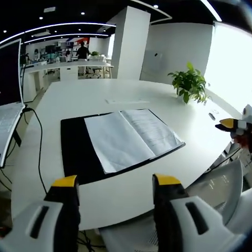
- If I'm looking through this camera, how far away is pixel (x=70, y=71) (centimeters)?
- The camera is 194.6 cm from pixel (x=70, y=71).
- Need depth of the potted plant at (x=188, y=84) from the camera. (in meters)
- The depth is 0.796 m.
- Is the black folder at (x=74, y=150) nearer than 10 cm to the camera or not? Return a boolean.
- False
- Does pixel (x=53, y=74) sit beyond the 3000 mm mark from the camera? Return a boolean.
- True
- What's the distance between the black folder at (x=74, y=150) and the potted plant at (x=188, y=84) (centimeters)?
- That's roughly 95.5 cm.
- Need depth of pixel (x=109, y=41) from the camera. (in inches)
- Roughly 206.1 in from the viewpoint.
